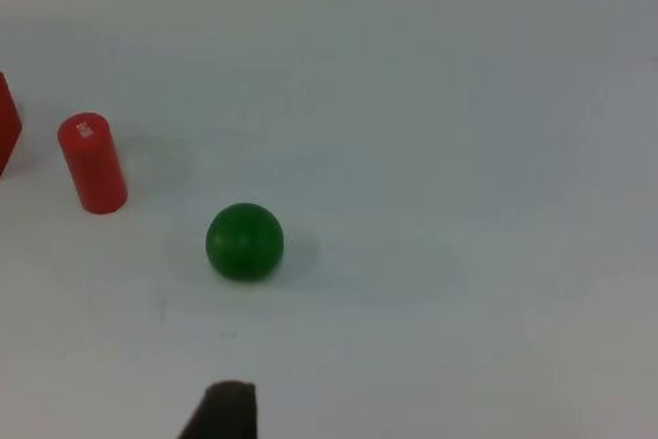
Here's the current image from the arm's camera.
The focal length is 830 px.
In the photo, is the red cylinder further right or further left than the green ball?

left

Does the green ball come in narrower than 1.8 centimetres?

no

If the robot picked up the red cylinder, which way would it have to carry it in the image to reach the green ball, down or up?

down

